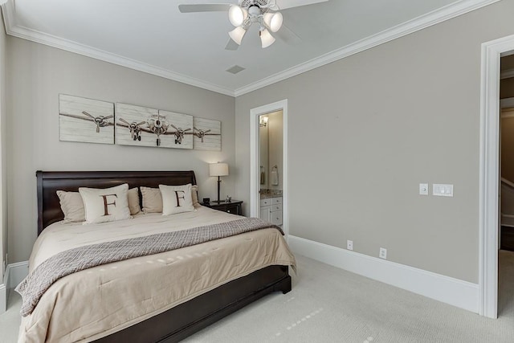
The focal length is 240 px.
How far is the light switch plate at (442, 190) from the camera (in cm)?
244.7
